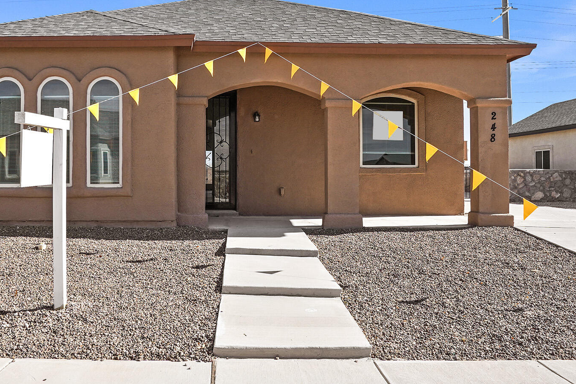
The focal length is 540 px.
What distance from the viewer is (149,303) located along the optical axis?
4683 millimetres

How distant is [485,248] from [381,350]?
151 inches

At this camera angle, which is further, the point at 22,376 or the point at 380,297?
the point at 380,297

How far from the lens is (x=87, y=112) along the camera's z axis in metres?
8.38

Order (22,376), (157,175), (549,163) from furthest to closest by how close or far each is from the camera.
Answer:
(549,163) → (157,175) → (22,376)

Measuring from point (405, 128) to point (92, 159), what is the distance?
602cm

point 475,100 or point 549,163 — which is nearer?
point 475,100

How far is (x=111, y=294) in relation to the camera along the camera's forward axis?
491 centimetres

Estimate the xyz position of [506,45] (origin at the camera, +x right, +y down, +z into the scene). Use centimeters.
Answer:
(363, -247, 910)

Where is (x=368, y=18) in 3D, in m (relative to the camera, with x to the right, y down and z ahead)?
(1.61, -3.52, 10.72)

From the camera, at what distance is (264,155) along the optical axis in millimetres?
10374

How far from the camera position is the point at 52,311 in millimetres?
4412

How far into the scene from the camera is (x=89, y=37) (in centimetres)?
801

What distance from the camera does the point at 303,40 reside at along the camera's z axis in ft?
29.0

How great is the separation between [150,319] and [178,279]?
120 cm

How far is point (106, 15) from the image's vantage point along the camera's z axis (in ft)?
31.4

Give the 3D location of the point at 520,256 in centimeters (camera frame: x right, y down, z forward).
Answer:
(282, 76, 687)

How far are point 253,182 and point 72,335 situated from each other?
6663 mm

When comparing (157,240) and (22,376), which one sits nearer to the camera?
(22,376)

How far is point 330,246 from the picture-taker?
7.32 meters

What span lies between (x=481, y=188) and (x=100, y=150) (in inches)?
246

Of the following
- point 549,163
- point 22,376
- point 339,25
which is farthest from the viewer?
point 549,163

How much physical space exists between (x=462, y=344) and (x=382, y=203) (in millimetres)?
6531
